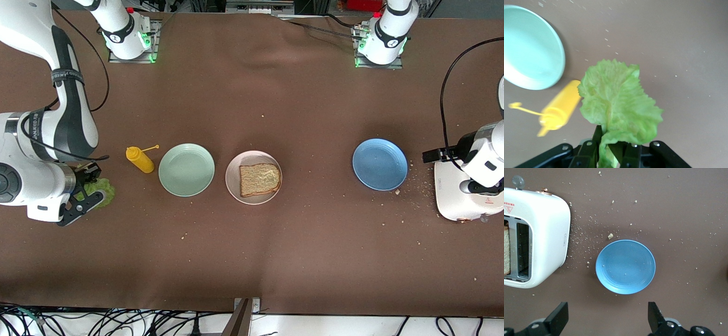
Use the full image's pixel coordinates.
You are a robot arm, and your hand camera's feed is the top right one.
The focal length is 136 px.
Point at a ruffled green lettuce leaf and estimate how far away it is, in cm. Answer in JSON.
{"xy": [618, 105], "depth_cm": 13.5}
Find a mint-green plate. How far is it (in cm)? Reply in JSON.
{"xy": [530, 49], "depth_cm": 34.0}
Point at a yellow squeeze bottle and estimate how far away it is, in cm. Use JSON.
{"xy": [562, 108], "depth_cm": 27.8}
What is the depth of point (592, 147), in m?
0.112
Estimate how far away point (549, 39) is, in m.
0.321
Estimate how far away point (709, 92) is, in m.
0.357
